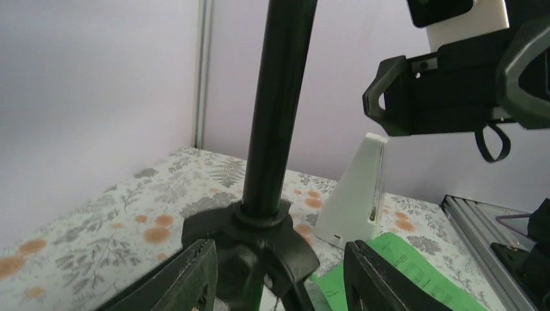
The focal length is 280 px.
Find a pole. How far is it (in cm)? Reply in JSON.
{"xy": [289, 24], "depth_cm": 11.4}
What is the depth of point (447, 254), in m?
0.519
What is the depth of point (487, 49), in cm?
18.9
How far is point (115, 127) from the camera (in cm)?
53.2
